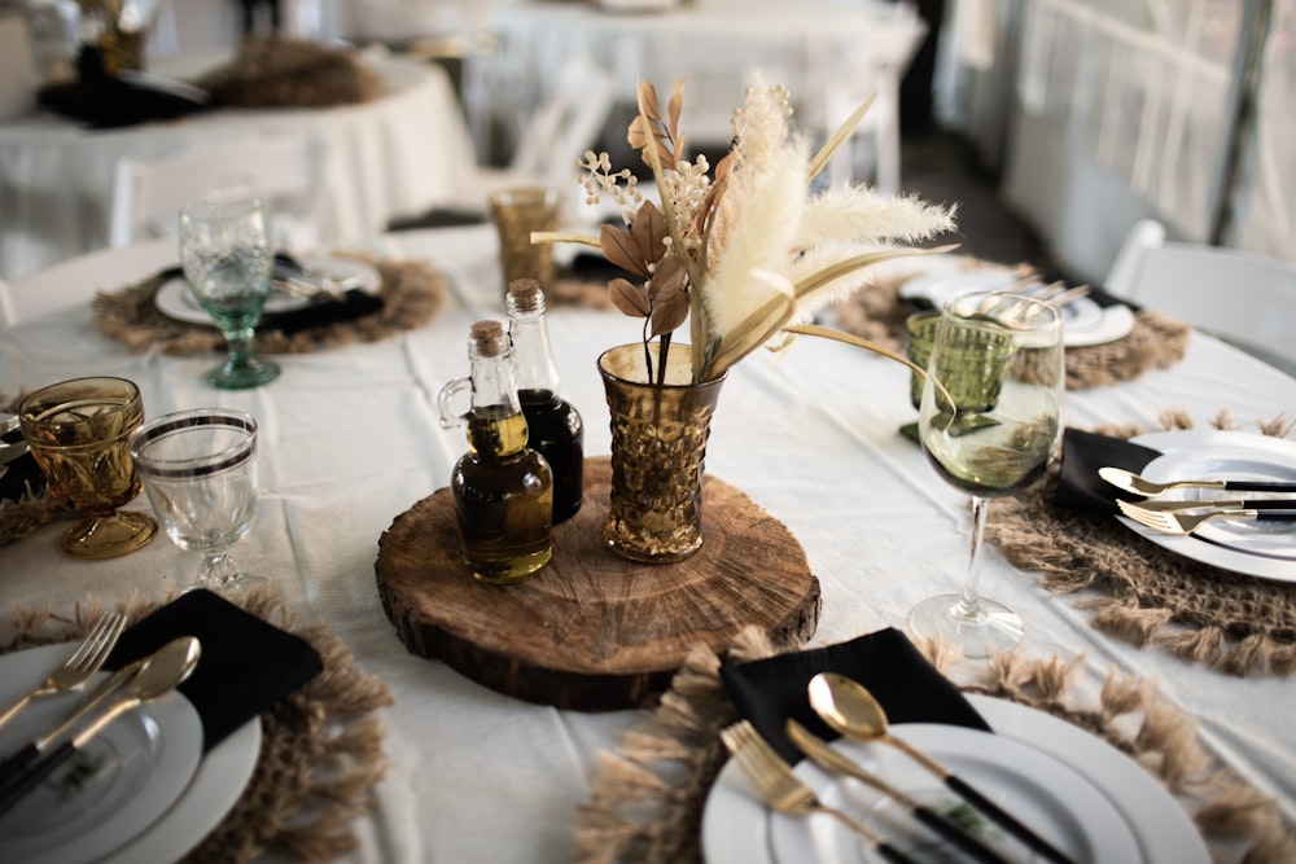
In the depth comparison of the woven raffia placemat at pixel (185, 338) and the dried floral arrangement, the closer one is the dried floral arrangement.
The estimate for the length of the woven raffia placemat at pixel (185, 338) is 0.37 meters.
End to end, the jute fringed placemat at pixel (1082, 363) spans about 0.35 meters.
